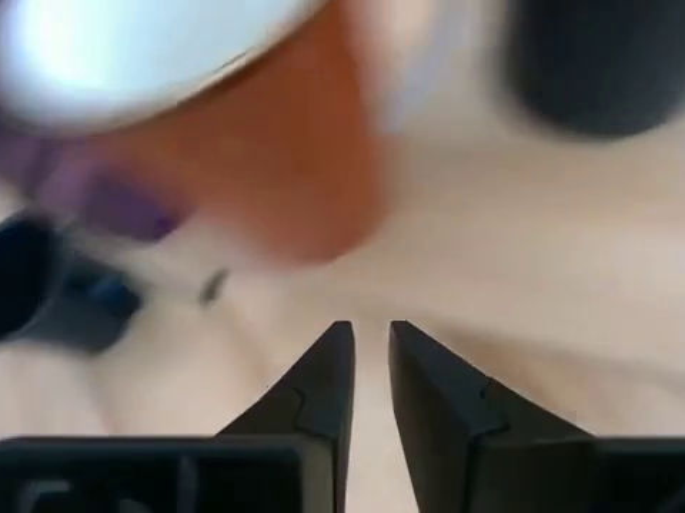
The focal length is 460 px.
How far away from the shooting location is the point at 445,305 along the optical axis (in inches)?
12.96

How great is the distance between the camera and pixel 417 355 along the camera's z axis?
0.086 metres

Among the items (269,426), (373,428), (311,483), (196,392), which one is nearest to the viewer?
(311,483)

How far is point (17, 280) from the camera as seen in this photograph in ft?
1.214

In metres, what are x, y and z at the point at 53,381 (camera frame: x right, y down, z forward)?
(-0.247, 0.107, 0.390)

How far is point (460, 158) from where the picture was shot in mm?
368

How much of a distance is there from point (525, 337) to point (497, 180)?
0.394 feet

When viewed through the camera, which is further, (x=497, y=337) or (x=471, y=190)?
(x=471, y=190)

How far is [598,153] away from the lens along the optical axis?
340mm

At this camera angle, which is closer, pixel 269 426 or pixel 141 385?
pixel 269 426

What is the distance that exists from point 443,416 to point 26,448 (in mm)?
55

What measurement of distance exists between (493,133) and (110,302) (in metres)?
0.328

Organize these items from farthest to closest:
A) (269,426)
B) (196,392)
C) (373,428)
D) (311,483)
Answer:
(196,392)
(373,428)
(269,426)
(311,483)

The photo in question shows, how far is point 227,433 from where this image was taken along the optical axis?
0.061 m

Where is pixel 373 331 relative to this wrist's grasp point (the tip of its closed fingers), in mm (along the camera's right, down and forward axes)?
(13, 35, 227)

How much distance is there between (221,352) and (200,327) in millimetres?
30

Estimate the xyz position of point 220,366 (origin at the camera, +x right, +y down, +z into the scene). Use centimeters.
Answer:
(-9.4, 8.5, 35.6)

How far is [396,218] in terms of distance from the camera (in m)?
0.365

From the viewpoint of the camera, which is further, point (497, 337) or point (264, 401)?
point (497, 337)

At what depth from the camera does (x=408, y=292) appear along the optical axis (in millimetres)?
340

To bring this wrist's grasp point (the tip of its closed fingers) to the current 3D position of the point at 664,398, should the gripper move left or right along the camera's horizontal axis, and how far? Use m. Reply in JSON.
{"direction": "right", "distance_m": 0.182}

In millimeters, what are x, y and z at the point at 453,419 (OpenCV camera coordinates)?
(16, 24, 68)

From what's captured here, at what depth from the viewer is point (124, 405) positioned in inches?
14.34

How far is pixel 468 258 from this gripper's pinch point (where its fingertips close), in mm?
243

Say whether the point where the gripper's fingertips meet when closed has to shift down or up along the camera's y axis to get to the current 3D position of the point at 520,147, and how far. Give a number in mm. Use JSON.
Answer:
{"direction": "up", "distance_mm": 103}

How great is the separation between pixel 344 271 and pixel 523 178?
0.151 m

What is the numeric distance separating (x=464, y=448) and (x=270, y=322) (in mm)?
305
